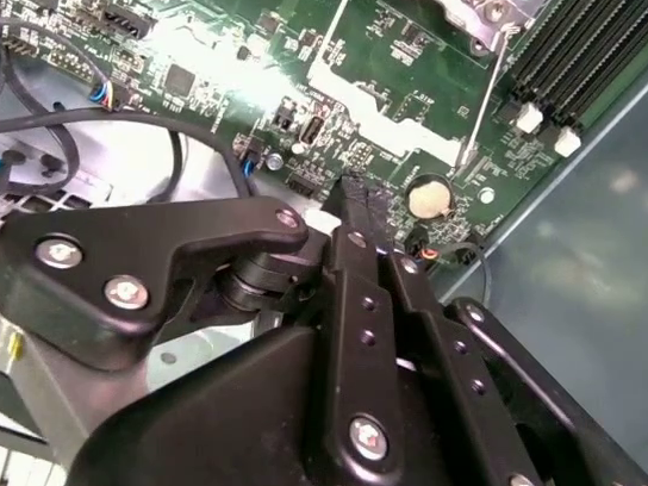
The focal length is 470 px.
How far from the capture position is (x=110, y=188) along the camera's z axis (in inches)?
9.64

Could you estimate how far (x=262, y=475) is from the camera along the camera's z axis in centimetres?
5.8

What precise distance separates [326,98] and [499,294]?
0.117 metres

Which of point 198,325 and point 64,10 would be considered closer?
point 198,325

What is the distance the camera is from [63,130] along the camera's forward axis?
20.2 cm

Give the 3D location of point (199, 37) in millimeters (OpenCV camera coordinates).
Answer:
(-50, -83, 189)

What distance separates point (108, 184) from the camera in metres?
0.244

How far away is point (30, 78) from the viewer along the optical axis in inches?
8.34

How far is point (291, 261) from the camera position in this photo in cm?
10.9

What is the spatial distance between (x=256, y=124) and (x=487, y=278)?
0.125 meters

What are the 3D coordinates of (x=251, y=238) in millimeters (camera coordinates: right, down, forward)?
(-15, -1, 100)

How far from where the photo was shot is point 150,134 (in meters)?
0.226

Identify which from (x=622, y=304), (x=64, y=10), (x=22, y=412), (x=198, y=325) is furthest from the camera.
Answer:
(x=64, y=10)

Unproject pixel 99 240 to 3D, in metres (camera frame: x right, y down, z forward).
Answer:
(-0.037, 0.000, 0.076)

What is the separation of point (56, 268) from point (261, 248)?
0.044 m

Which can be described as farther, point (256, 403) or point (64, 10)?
point (64, 10)

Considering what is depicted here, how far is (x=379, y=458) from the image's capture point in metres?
0.061

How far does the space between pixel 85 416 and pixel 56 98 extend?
203 mm

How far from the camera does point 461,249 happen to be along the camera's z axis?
239 mm

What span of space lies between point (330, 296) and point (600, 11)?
0.165 meters

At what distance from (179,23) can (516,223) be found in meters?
0.173

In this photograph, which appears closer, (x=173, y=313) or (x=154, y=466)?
(x=154, y=466)

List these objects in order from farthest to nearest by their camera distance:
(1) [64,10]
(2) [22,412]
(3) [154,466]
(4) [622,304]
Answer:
(1) [64,10] → (4) [622,304] → (2) [22,412] → (3) [154,466]
